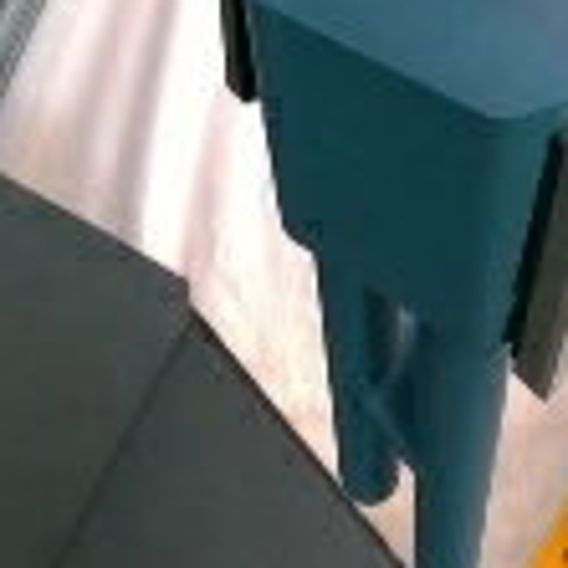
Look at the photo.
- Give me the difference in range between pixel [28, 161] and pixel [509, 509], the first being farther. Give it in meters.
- 0.350 m.
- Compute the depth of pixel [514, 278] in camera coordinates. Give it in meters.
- 0.118 m.
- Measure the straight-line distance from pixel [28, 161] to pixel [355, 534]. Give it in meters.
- 0.573 m.
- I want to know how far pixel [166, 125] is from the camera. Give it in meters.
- 0.853 m.
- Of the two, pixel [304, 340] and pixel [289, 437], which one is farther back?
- Pixel [304, 340].
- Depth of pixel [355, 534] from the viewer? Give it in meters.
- 0.528 m.
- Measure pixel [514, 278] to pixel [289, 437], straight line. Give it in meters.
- 0.467 m.
